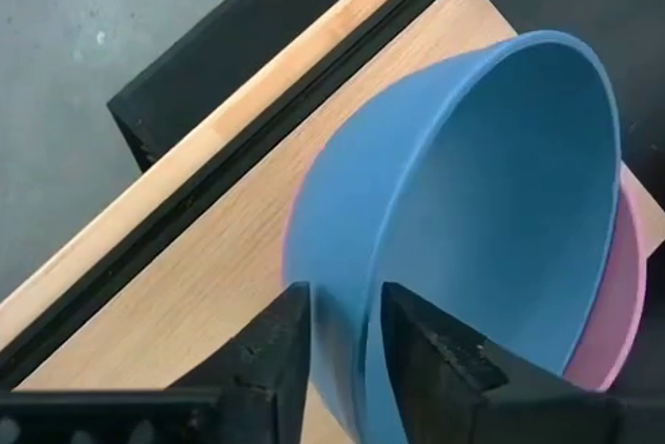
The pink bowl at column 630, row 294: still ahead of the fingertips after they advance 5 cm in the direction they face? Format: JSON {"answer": true}
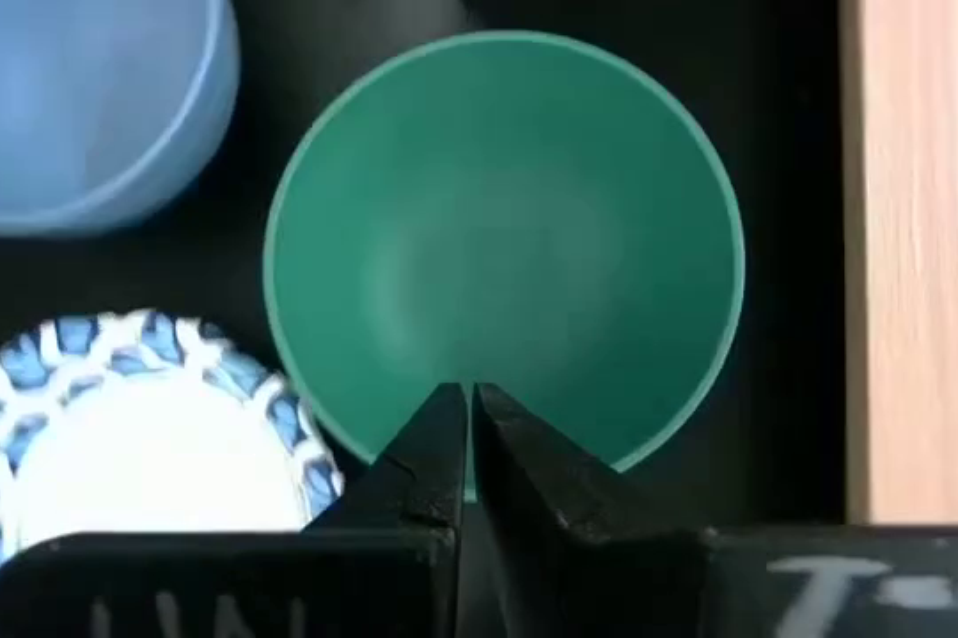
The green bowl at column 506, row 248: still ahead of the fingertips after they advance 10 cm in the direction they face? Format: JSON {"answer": true}
